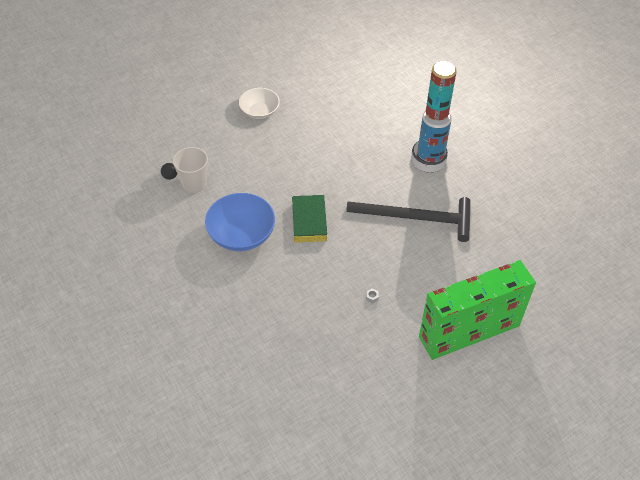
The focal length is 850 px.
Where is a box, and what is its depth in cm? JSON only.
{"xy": [475, 309], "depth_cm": 161.5}
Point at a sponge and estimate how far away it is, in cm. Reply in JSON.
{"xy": [309, 218], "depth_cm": 189.5}
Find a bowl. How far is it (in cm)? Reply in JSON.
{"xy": [259, 102], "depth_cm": 215.1}
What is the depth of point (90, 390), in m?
1.667
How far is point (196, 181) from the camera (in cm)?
193.5
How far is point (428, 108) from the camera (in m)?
1.888
